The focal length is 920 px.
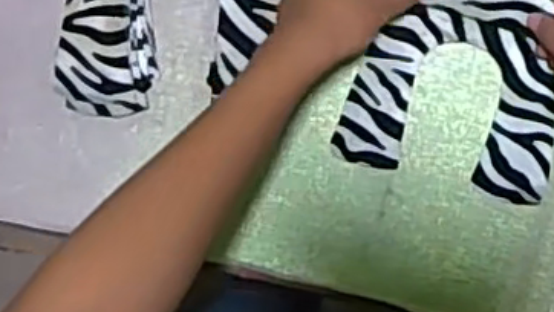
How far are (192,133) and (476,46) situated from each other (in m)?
0.24

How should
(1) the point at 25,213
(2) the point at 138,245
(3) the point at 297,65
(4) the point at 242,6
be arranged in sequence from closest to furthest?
(2) the point at 138,245
(3) the point at 297,65
(4) the point at 242,6
(1) the point at 25,213

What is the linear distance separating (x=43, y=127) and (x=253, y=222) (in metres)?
0.17

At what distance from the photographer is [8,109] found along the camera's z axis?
70.2 cm

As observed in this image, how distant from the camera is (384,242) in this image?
2.164ft

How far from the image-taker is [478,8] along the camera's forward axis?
24.54 inches

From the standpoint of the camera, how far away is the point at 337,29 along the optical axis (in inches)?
21.14

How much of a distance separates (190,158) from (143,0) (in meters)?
0.21

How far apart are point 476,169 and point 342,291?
0.432 feet

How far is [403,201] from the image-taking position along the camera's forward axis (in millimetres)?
658

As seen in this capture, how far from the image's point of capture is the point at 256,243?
66.8 centimetres

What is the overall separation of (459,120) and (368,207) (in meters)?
0.09

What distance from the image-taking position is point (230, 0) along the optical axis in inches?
25.00

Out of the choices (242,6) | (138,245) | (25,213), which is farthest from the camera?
(25,213)

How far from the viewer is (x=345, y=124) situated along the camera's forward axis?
2.152 ft

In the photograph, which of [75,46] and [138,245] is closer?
[138,245]

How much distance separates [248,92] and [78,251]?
0.417 feet

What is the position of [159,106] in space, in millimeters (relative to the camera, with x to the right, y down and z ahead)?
(-83, -35, 681)

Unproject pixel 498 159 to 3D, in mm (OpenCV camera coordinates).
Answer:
(158, 2, 647)

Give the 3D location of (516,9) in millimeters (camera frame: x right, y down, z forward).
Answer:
(163, -100, 619)

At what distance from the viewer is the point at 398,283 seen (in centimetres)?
66.0

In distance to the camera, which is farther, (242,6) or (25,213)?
(25,213)

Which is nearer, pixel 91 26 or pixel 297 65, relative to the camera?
pixel 297 65
